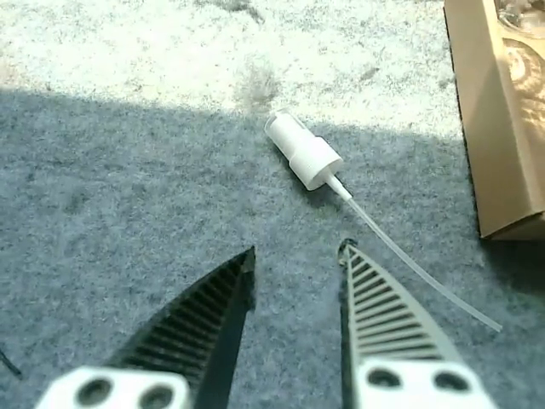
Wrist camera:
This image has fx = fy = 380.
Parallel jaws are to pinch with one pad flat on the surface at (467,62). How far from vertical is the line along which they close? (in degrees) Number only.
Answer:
88
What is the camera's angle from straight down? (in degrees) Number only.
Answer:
19
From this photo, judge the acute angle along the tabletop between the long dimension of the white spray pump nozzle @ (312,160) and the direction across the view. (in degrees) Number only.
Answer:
54
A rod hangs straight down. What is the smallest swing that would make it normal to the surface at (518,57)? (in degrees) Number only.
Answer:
3
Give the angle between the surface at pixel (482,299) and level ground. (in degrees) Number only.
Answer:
0
